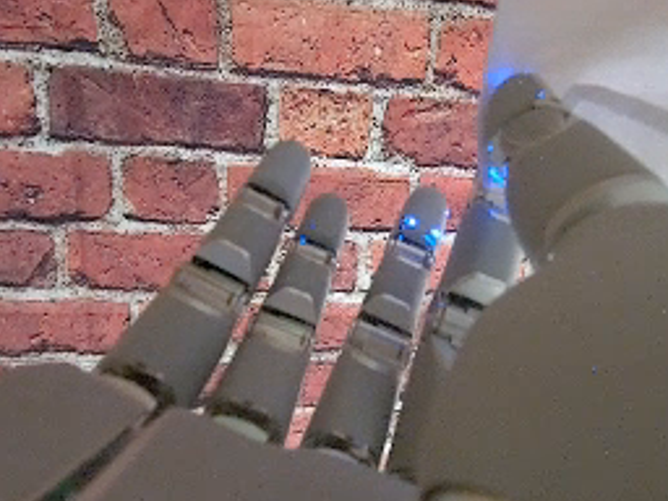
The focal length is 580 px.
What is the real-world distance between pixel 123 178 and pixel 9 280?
14.6 centimetres

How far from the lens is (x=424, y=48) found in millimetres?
553

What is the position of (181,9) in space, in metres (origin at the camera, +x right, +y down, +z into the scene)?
(-0.124, -0.183, 0.518)

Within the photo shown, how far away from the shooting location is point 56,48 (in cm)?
51.9

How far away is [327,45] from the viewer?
54.2 centimetres

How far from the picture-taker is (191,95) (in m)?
0.540

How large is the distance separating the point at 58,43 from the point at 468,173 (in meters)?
0.382

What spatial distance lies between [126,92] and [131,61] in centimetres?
2.4

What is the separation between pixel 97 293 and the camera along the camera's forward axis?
59.3cm

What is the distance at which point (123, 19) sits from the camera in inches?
20.29

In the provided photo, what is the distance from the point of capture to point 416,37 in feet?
1.802

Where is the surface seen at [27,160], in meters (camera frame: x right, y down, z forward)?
(-0.264, -0.069, 0.541)

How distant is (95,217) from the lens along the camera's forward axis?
1.856 feet

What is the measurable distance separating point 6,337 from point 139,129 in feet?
0.790

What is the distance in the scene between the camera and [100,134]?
0.542m

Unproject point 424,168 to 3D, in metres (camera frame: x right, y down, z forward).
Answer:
(0.094, -0.074, 0.591)
